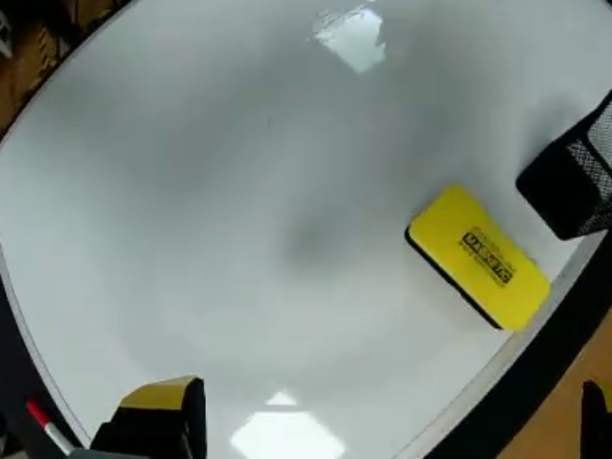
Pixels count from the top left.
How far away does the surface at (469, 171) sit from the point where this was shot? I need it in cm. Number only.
24.1
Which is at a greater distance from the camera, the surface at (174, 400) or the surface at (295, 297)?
surface at (295, 297)
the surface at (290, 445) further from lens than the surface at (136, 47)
no
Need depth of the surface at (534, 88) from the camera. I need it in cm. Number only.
25.2
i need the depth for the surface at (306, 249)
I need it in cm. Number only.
24.2
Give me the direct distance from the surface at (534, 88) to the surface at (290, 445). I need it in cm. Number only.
38.4
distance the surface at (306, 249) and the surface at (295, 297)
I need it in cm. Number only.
3.5
